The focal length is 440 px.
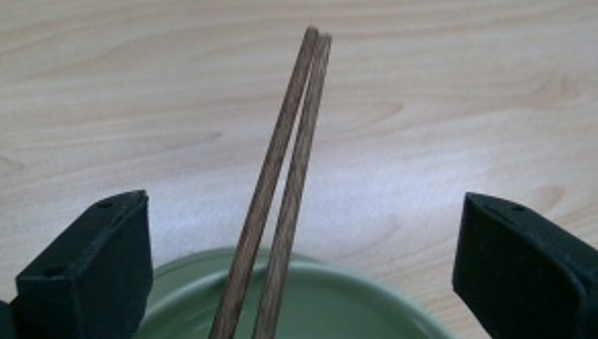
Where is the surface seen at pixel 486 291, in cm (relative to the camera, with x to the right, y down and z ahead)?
(3.7, 2.4, 8.9)

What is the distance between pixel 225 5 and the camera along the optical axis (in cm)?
25.5

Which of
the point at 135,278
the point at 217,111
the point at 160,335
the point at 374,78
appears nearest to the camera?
the point at 135,278

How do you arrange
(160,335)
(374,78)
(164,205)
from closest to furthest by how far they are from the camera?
1. (160,335)
2. (164,205)
3. (374,78)

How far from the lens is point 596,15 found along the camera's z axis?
0.303 metres

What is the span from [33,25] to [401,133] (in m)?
0.201

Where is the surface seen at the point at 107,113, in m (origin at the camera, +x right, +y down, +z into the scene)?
(-0.094, -0.028, 0.211)

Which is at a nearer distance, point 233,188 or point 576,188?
point 233,188

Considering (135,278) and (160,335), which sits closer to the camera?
(135,278)

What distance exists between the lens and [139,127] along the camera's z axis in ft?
0.692

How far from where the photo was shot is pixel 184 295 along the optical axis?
4.32 inches

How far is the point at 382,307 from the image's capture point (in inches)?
4.98

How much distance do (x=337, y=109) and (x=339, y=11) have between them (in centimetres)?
6.9

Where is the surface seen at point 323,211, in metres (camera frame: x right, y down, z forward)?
(0.011, 0.020, 0.209)

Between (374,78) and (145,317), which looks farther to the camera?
(374,78)

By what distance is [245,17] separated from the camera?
25.3cm

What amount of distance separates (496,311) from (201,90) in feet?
0.587

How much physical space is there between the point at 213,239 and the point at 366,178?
0.080 m

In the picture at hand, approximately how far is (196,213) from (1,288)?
0.085 m

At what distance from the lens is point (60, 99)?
0.210m

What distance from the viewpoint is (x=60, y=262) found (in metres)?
0.065

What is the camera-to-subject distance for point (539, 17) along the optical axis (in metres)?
0.294
